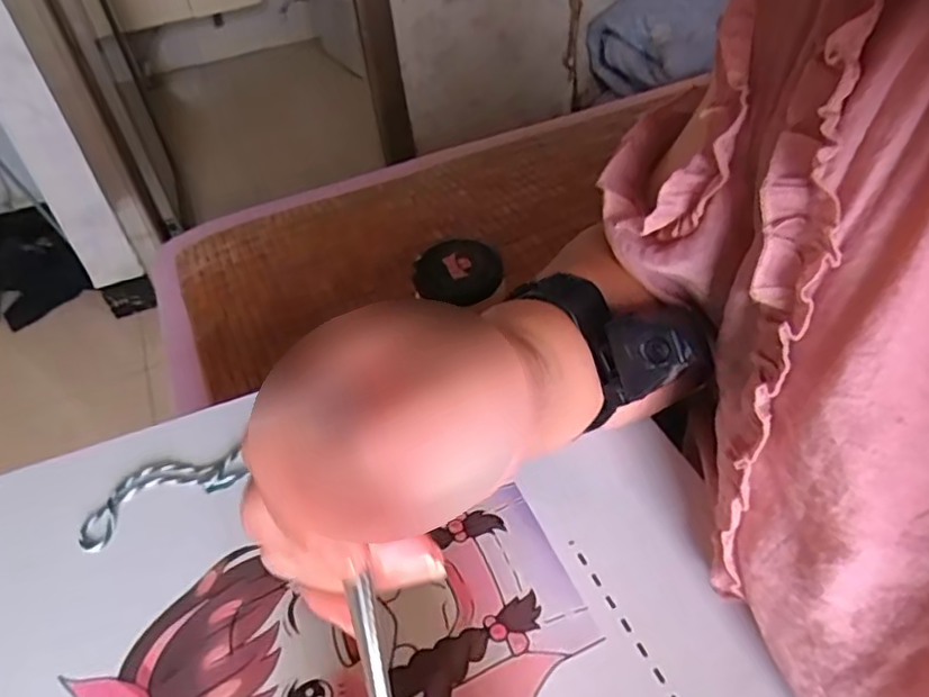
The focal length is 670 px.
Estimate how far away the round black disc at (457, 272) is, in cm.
62.6
